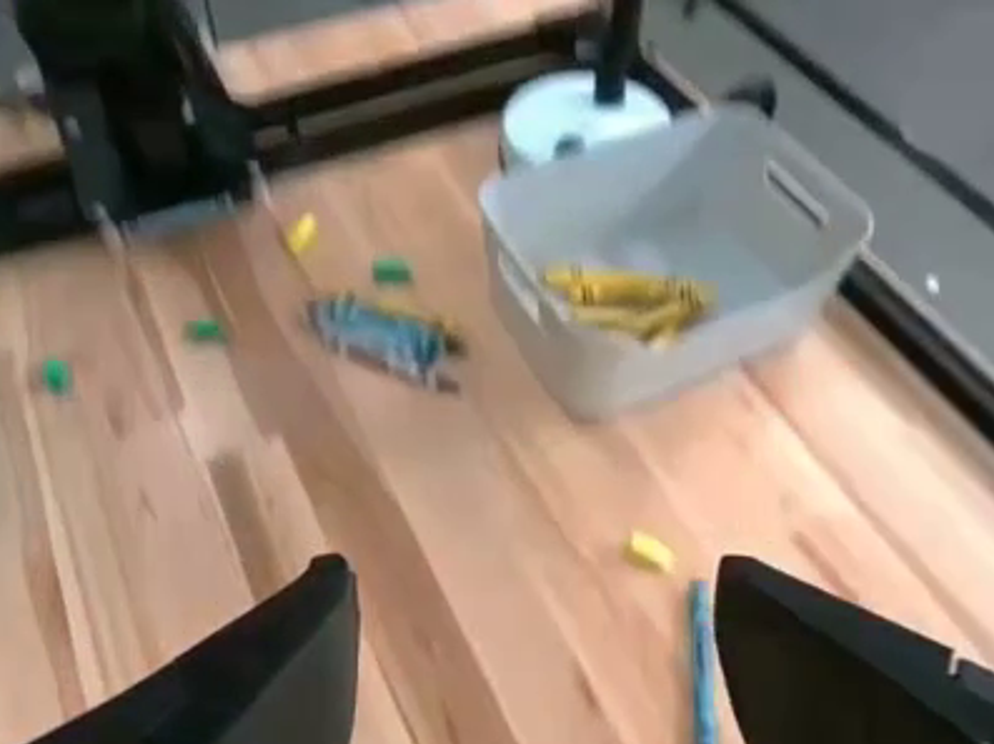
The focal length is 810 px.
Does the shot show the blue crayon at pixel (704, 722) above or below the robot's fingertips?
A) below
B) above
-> A) below
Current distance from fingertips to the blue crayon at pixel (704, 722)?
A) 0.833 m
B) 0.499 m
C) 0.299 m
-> C) 0.299 m
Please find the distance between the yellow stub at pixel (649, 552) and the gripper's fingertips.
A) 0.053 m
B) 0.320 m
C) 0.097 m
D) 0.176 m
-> B) 0.320 m
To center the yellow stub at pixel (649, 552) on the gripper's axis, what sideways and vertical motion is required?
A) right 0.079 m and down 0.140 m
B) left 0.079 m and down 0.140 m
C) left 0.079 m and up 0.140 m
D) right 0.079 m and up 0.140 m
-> A) right 0.079 m and down 0.140 m
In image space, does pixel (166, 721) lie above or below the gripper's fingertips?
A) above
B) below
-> B) below
